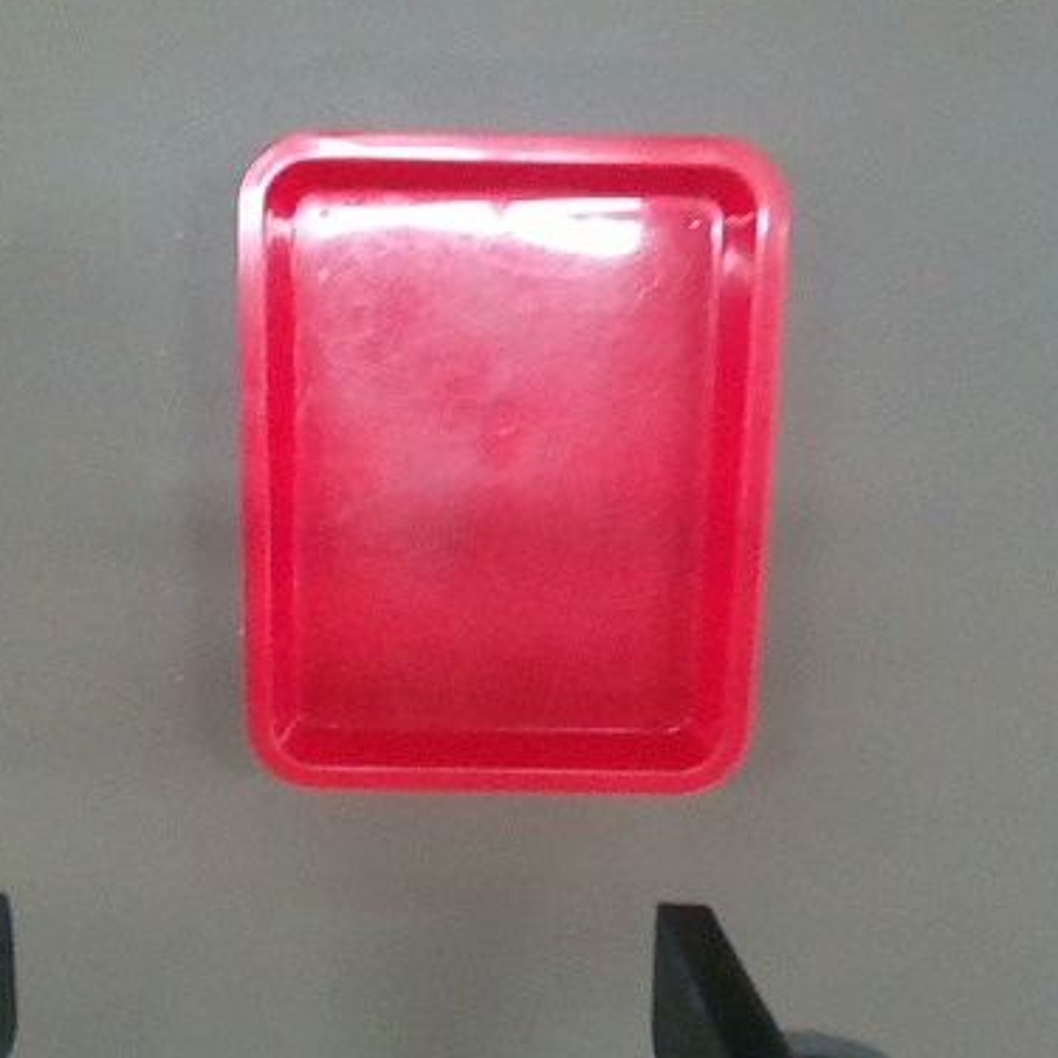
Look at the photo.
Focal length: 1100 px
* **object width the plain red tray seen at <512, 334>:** 0.262 m
